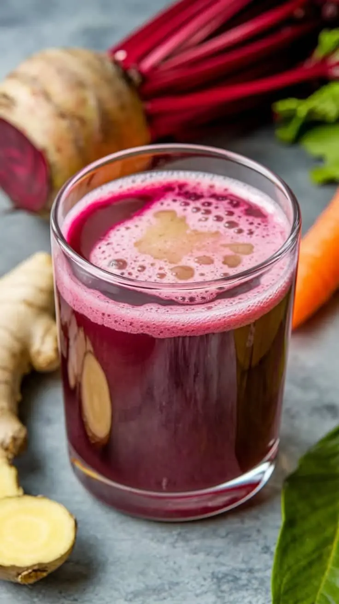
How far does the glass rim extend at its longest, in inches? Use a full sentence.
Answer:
The maximum extent of the glass rim is roughly 2.8 inches.
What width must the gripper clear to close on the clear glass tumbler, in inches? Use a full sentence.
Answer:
A gripper closing on the clear glass tumbler needs an opening of about 2.7 inches.
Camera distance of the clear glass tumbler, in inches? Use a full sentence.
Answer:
The camera's distance to the clear glass tumbler comes out to 15.2 inches.
